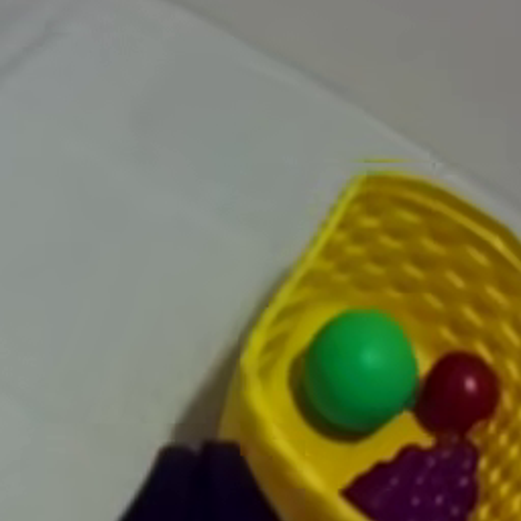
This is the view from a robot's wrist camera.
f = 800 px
Q: Would nudging the green fruit at pixel <359, 371> rightward in the camera's view give it more room from the small red fruit at pixel <458, 391>?
A: no
B: yes
A: A
Q: To slide the green fruit at pixel <359, 371> toward the small red fruit at pixel <458, 391>, which way do I push it, right or left, from the camera's view?
A: left
B: right
A: B
